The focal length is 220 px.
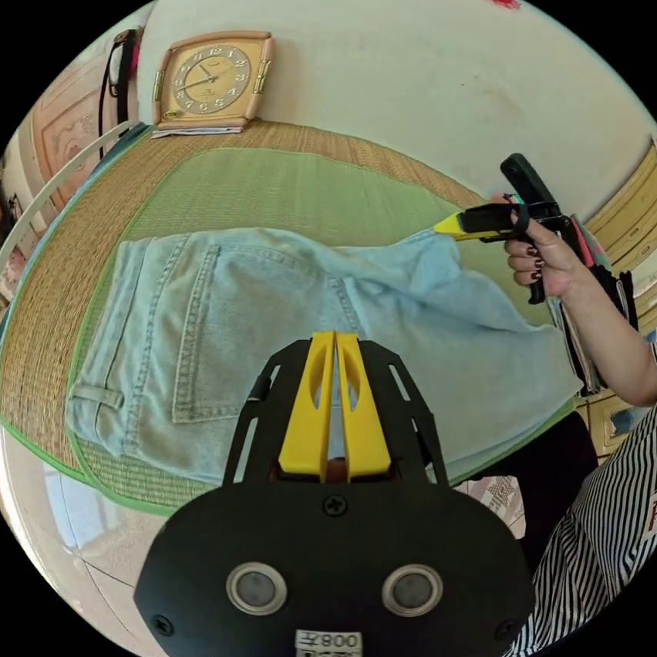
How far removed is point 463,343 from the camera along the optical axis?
0.317 meters

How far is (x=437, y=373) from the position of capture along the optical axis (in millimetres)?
280

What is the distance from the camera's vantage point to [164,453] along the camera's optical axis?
5.87 inches

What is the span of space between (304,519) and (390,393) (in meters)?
0.057

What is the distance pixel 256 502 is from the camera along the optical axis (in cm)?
4.5

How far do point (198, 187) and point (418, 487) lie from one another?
1.805 ft

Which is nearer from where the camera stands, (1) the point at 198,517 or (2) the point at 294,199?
(1) the point at 198,517

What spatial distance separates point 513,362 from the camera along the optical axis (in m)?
0.340

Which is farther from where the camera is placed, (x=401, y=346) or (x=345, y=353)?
(x=401, y=346)

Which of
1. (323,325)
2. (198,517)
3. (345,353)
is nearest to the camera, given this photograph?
(198,517)

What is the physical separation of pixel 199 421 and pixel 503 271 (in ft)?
2.706

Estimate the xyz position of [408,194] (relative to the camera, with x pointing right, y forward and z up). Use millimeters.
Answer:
(230, 550, 398)

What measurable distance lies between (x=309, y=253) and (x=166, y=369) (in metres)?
0.221

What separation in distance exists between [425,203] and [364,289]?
18.87 inches

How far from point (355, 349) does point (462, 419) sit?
10.33 inches

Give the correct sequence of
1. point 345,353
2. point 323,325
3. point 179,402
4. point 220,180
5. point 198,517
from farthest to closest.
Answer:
1. point 220,180
2. point 323,325
3. point 179,402
4. point 345,353
5. point 198,517

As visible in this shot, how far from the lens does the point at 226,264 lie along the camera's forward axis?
23.3cm

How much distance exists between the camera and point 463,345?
0.315m

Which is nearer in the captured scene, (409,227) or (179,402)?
(179,402)

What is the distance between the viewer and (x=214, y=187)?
368 mm

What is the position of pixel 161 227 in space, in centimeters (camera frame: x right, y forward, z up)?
(-29.1, 29.3, 17.9)

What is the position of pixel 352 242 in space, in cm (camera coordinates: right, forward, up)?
(4.3, 38.9, 16.1)

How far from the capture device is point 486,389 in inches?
11.58
